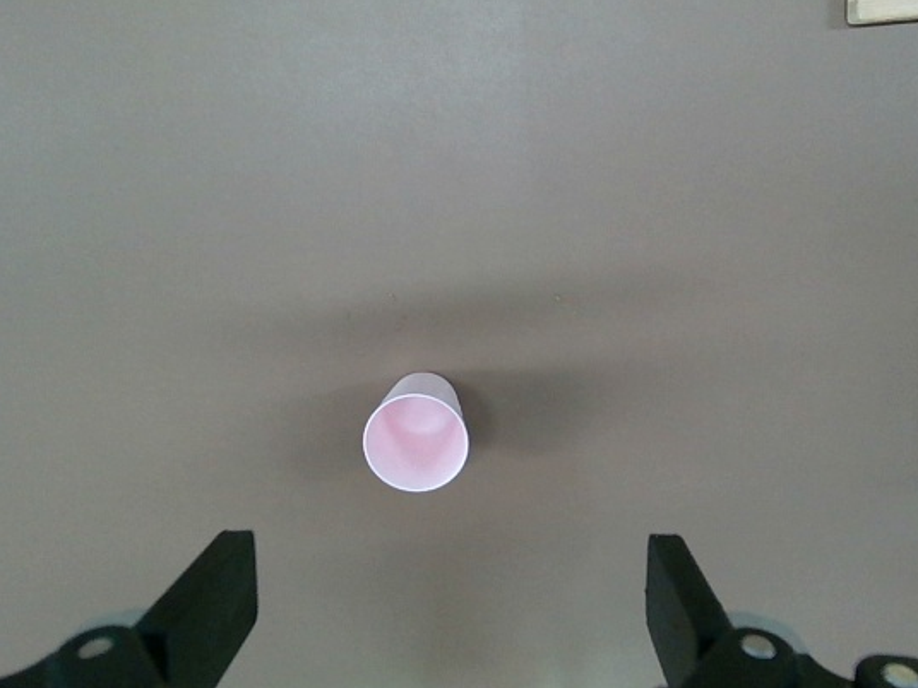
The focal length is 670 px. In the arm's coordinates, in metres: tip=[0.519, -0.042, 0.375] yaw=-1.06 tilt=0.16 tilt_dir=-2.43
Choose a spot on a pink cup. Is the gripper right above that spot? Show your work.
Pink cup: pixel (413, 437)
Spot straight below the gripper: (468, 262)
Error right in the image ≈ -0.049 m
Error up in the image ≈ -0.141 m
Image right, in the arm's axes = (cos(yaw), sin(yaw)) = (cos(-1.06), sin(-1.06)) = (0.489, -0.872)
Image up, in the arm's axes = (-sin(yaw), cos(yaw)) = (0.872, 0.489)
Move = error right × image right + error up × image up = -0.049 × (0.489, -0.872) + (-0.141) × (0.872, 0.489) = (-0.147, -0.026) m
Target = tip + move = (0.519, -0.042) + (-0.147, -0.026) = (0.372, -0.068) m
Distance to move = √((-0.147)² + (-0.026)²) = 0.149 m
Lined up (within 0.02 m)? 0.149 ≥ 0.02, so no
